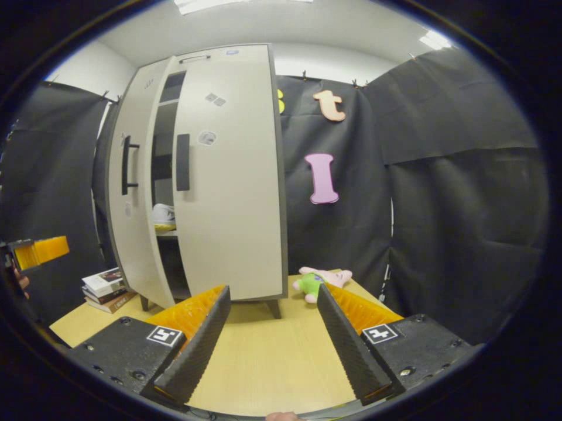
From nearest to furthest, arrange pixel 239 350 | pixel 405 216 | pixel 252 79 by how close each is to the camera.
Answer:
pixel 239 350
pixel 252 79
pixel 405 216

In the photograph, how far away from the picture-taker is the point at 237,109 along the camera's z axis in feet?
1.307

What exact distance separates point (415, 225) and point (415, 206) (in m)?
0.127

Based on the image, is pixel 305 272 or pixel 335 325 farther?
pixel 305 272

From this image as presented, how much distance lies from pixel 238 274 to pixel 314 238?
2.113ft

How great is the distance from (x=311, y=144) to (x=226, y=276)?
0.882 metres

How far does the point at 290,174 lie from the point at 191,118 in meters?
0.667

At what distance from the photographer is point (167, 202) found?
689mm

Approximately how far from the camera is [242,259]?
1.415 ft

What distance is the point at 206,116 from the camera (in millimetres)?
375

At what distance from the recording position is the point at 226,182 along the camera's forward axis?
0.407 metres

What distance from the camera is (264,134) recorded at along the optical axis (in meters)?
0.428

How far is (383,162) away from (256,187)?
0.946m

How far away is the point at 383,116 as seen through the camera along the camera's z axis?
0.905 metres

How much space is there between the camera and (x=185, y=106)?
355 millimetres

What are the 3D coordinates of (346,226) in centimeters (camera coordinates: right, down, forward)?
(37.6, 10.3, 102.7)

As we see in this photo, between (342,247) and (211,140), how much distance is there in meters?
0.931

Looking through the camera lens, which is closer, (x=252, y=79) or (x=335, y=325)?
(x=335, y=325)

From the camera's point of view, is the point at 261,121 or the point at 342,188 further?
the point at 342,188

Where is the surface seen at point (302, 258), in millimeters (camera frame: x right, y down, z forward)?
(121, 298, 1002)

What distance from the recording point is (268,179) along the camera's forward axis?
441mm

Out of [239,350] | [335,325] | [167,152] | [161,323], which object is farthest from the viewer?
[167,152]

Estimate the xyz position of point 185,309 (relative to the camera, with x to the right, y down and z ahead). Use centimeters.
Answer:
(-6.1, 7.3, 9.4)
